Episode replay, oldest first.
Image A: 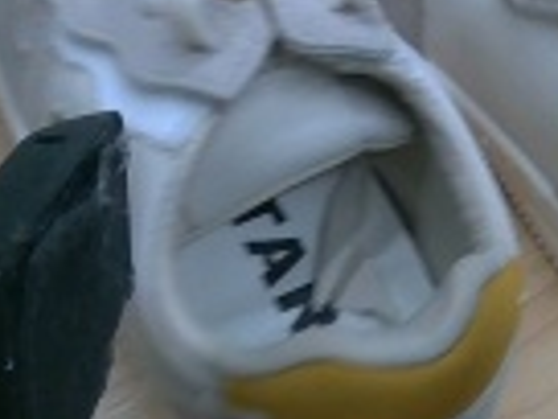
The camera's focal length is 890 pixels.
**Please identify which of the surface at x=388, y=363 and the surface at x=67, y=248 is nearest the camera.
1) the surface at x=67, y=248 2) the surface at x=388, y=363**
1) the surface at x=67, y=248

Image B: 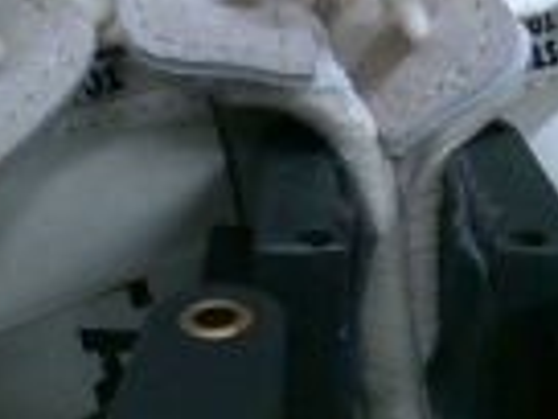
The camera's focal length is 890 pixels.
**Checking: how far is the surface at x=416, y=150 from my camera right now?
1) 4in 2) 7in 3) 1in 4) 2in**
1) 4in

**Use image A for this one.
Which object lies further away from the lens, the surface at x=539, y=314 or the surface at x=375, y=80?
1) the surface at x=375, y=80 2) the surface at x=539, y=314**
2) the surface at x=539, y=314

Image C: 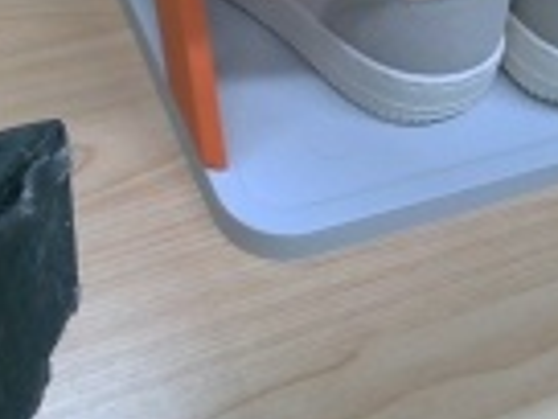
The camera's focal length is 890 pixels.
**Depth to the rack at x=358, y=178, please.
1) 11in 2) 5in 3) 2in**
1) 11in

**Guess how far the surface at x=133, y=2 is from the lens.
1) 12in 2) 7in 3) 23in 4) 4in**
1) 12in

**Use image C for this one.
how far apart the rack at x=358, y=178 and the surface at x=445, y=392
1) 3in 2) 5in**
1) 3in

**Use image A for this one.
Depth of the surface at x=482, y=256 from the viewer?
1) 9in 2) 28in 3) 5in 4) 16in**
3) 5in

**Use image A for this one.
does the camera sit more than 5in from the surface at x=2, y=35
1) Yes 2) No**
1) Yes

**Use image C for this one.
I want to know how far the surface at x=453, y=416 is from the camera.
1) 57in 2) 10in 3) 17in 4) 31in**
2) 10in

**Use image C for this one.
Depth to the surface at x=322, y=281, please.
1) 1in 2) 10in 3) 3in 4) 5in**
2) 10in

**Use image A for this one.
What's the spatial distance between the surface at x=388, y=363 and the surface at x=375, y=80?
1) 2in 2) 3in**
1) 2in

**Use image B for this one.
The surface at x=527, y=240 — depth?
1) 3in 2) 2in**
1) 3in

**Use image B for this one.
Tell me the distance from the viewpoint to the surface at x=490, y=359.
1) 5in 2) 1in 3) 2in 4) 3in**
4) 3in

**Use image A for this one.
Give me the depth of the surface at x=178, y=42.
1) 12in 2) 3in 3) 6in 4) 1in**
3) 6in

